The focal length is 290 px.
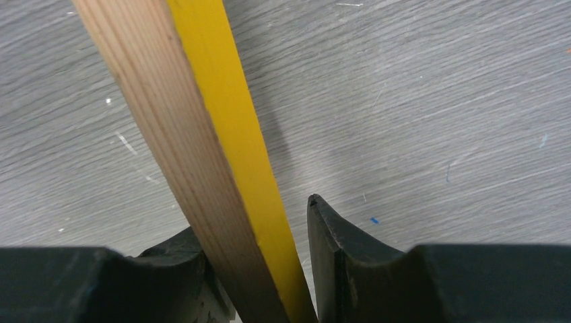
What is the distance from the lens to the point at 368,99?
6.28 inches

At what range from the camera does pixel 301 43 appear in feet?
0.47

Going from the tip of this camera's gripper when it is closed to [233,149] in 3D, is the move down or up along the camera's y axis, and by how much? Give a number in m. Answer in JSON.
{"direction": "up", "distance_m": 0.022}

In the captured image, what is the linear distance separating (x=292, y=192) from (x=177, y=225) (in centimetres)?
8.1

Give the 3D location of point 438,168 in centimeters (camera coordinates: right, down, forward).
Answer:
(10.0, 0.2, 18.6)

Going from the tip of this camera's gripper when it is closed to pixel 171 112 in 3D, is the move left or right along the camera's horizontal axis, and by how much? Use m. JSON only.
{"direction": "left", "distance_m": 0.019}

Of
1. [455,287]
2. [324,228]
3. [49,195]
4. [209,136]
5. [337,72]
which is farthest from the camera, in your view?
[49,195]

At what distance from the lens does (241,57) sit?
0.14 metres

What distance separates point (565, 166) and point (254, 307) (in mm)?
227

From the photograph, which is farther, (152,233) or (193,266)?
(152,233)

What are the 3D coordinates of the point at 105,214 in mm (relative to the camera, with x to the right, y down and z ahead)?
(-115, 32, 187)

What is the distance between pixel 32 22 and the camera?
0.13 metres

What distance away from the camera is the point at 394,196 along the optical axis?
194 mm

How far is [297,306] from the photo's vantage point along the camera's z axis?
0.09 m

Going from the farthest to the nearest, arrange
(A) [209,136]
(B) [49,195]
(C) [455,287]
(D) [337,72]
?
(B) [49,195] > (D) [337,72] > (A) [209,136] > (C) [455,287]

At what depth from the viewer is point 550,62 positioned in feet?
0.51

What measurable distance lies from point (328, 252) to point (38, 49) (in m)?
0.16

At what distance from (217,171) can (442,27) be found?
0.14m

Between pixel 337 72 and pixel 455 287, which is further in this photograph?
pixel 337 72

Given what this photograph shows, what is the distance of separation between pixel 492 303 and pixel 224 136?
2.04 inches

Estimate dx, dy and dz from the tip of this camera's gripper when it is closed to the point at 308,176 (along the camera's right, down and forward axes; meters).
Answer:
(0.020, -0.011, 0.033)

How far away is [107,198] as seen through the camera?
0.18m

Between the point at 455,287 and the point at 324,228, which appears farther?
the point at 324,228

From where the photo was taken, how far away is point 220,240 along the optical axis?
0.240ft

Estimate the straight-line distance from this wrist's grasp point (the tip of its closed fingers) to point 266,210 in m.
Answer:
0.07

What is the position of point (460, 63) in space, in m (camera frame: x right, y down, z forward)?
(0.094, -0.054, 0.153)

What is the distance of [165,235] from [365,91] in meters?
0.16
